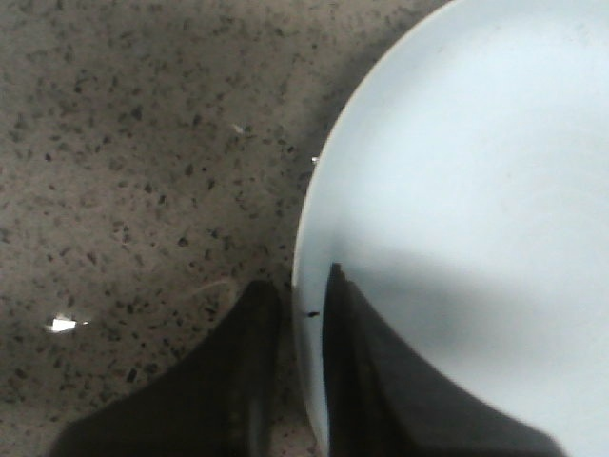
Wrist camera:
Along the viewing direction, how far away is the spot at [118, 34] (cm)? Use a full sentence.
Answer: Seen from the camera, the spot at [118, 34] lies at a depth of 13 centimeters.
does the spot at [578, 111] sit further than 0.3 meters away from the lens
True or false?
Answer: false
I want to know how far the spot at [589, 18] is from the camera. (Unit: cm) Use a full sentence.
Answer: The distance between the lens and the spot at [589, 18] is 15 centimeters.
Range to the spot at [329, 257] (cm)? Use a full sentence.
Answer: The z-distance from the camera to the spot at [329, 257] is 14 centimeters.
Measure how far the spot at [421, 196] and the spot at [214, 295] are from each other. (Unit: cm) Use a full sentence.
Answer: In the real scene, the spot at [421, 196] and the spot at [214, 295] are separated by 7 centimeters, point to point.
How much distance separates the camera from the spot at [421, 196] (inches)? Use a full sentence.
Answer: Seen from the camera, the spot at [421, 196] lies at a depth of 6 inches.
